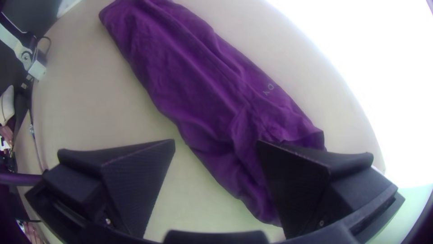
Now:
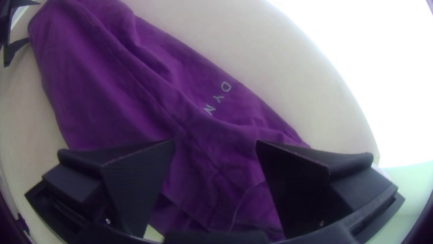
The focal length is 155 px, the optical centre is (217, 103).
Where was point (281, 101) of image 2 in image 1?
[304, 103]
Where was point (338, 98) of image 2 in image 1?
[348, 109]
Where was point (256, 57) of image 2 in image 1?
[290, 72]
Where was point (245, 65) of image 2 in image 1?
[283, 77]
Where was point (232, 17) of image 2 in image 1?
[276, 43]
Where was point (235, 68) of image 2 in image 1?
[277, 77]
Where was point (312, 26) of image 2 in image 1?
[334, 53]
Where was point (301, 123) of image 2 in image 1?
[316, 120]
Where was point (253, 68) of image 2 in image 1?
[288, 79]
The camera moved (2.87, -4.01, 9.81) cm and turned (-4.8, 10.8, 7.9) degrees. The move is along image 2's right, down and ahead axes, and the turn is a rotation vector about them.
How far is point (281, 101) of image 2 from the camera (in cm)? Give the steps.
Match in image 1: (304, 103)
Lens distortion: too large to triangulate
Depth ≈ 18.8 cm
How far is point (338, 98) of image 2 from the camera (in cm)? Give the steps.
Match in image 1: (348, 109)
Lens distortion: too large to triangulate
Depth ≈ 22.3 cm
